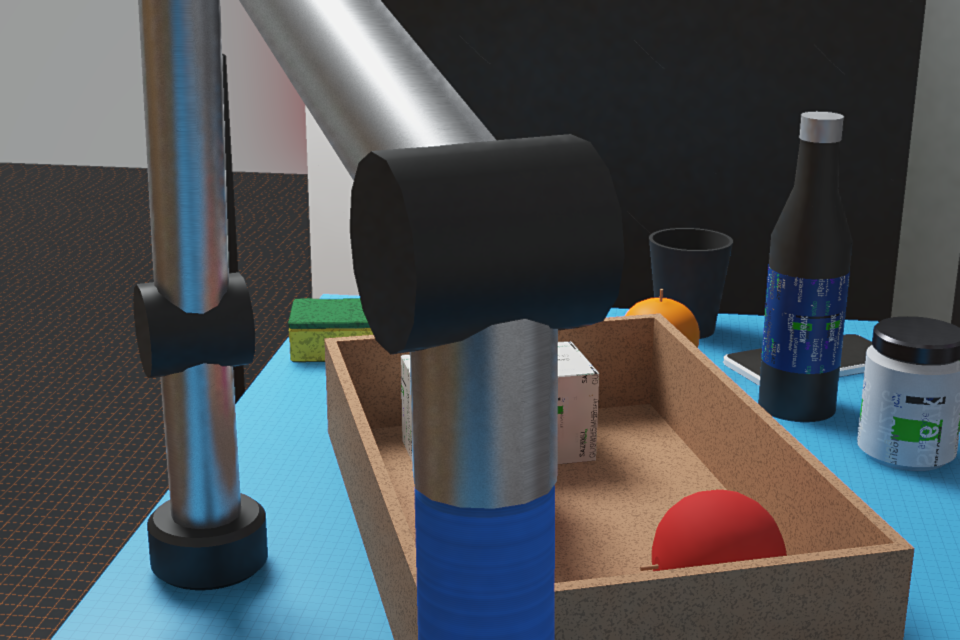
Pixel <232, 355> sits thirty-one inches from the camera.
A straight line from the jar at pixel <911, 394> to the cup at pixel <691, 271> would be eleven inches long.
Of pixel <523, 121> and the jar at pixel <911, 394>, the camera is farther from pixel <523, 121>.
